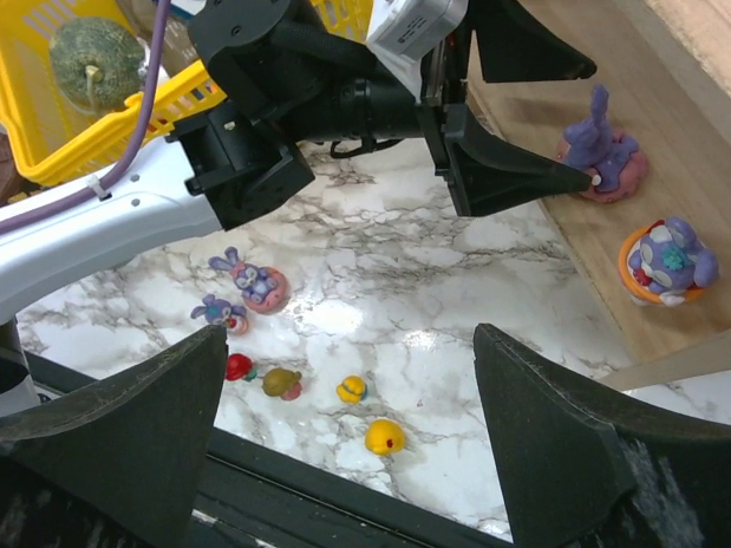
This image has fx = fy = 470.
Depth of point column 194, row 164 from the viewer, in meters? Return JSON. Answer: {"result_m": 0.312}
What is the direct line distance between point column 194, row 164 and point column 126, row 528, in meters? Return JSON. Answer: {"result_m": 0.265}
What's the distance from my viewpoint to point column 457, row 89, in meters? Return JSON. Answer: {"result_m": 0.329}
